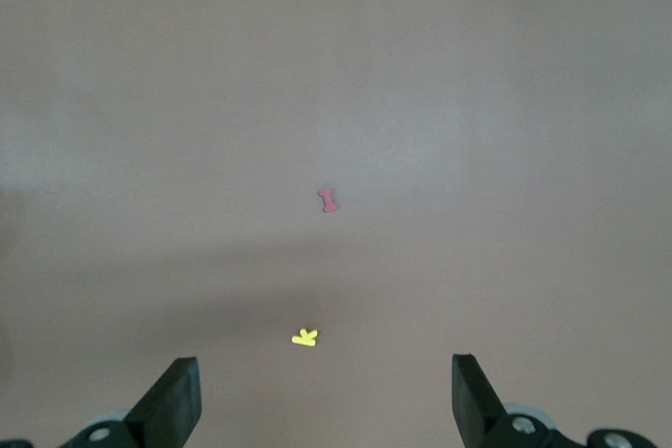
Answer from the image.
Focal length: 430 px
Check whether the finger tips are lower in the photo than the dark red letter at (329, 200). yep
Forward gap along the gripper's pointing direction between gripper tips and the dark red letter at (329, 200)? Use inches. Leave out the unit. 17.2
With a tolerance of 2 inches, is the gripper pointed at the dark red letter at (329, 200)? yep
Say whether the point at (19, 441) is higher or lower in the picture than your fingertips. lower
